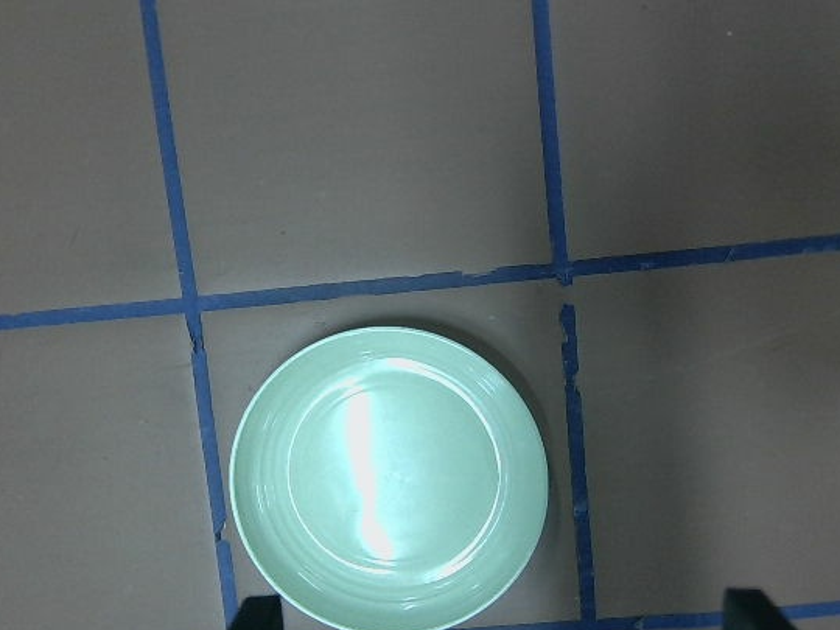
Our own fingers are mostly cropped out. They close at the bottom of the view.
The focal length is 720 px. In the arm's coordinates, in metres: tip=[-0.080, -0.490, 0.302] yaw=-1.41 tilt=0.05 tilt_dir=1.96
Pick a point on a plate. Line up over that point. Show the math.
Plate: at (392, 481)
Going straight down, the gripper lands at: (482, 384)
Gap right in the picture: about -0.060 m
Gap up in the picture: about -0.066 m
Picture right, in the arm's axes = (cos(yaw), sin(yaw)) = (cos(-1.41), sin(-1.41)) = (0.160, -0.987)
Picture up, in the arm's axes = (-sin(yaw), cos(yaw)) = (0.987, 0.160)
Move = gap right * picture right + gap up * picture up = -0.060 * (0.160, -0.987) + (-0.066) * (0.987, 0.160) = (-0.075, 0.049) m
Goal = tip + move = (-0.080, -0.490) + (-0.075, 0.049) = (-0.155, -0.441) m
Length of the move = sqrt((-0.075)^2 + 0.049^2) = 0.090 m
Lined up already (within 0.02 m)? 0.090 >= 0.02, so no
